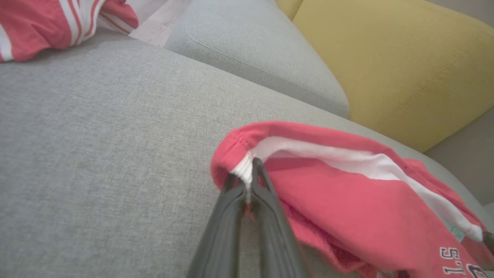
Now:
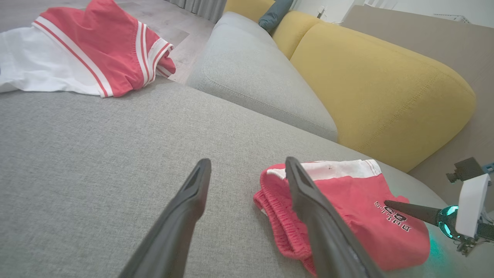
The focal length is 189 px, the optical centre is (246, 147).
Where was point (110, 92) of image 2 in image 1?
[8, 54]
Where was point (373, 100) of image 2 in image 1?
[395, 68]
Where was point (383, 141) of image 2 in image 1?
[403, 117]
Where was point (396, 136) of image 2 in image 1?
[419, 112]
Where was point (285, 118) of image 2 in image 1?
[289, 90]
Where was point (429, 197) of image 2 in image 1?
[456, 187]
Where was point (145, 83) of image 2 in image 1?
[76, 38]
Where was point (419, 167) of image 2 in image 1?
[437, 147]
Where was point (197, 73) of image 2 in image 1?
[176, 32]
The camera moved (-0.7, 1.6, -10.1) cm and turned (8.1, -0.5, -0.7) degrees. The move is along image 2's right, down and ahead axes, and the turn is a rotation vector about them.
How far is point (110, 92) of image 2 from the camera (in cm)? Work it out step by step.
Match in image 1: (8, 54)
Lens distortion: too large to triangulate
Depth by eye ≈ 24.8 cm
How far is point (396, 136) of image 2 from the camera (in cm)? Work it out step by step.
Match in image 1: (419, 112)
Lens distortion: too large to triangulate
Depth by eye ≈ 61.4 cm
